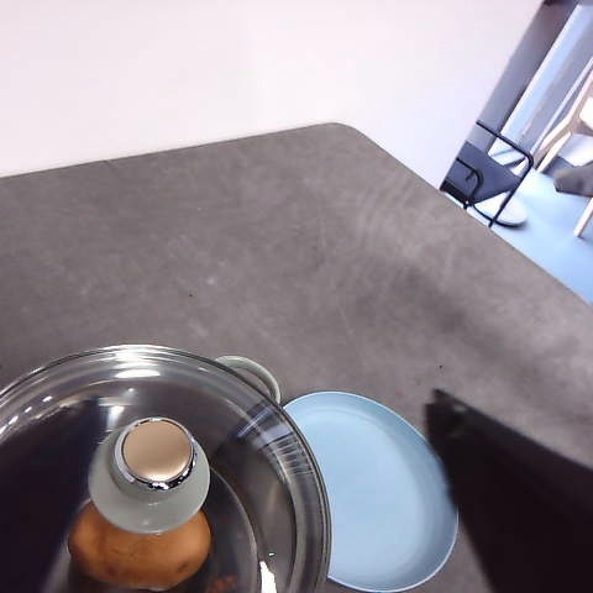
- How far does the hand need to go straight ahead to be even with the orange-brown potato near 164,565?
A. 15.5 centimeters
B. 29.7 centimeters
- A
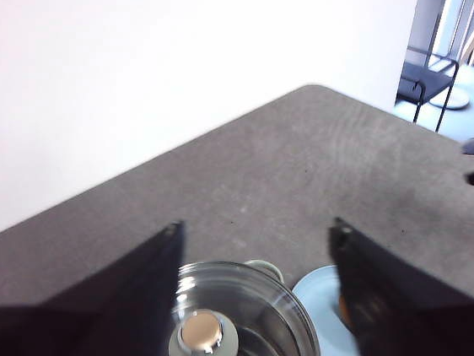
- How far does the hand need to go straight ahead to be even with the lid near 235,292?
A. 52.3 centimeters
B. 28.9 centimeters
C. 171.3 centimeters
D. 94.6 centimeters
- B
